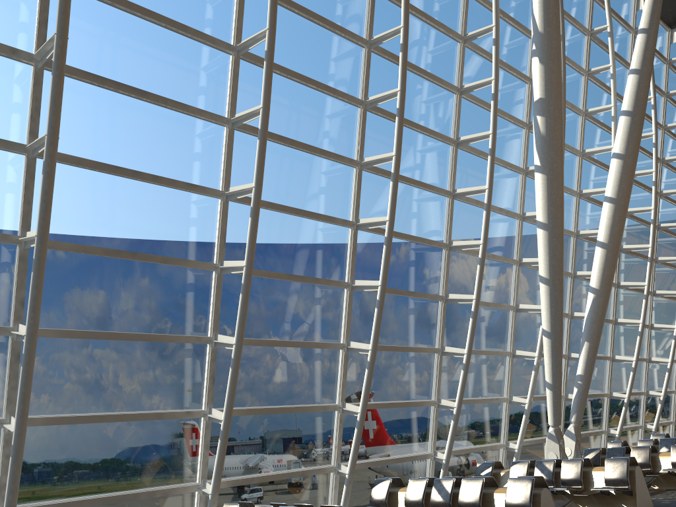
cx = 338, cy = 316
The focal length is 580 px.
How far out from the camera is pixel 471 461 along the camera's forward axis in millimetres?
13362

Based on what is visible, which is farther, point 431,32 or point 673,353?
point 673,353

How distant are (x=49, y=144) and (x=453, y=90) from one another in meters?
8.73

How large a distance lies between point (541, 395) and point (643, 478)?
5386 mm

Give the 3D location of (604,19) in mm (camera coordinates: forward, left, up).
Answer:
(16675, -7632, 8515)

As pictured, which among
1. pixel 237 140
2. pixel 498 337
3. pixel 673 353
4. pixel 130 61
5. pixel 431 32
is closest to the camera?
pixel 130 61

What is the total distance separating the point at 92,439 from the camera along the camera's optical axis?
7815 millimetres

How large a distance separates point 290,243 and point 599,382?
11898 mm

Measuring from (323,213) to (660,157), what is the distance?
14908mm

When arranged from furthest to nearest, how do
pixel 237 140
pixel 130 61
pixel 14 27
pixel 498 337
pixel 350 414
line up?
pixel 498 337 > pixel 350 414 > pixel 237 140 > pixel 130 61 > pixel 14 27

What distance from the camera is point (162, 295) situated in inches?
330

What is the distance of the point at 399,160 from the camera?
32.6 feet

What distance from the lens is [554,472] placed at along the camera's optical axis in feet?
35.3

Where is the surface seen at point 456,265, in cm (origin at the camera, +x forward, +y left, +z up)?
(1273, -259, 113)

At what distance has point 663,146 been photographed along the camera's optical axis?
64.0 ft

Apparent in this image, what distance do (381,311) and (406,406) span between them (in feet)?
8.74

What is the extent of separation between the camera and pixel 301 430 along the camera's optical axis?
33.2 feet

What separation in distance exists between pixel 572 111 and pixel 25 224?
13986 mm

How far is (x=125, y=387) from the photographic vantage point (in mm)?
8076

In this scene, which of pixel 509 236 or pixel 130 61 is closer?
pixel 130 61

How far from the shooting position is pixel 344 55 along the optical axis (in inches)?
411

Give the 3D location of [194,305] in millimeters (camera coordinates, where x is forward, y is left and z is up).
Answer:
(8707, 2148, 160)

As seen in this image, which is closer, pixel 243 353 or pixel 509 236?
pixel 243 353
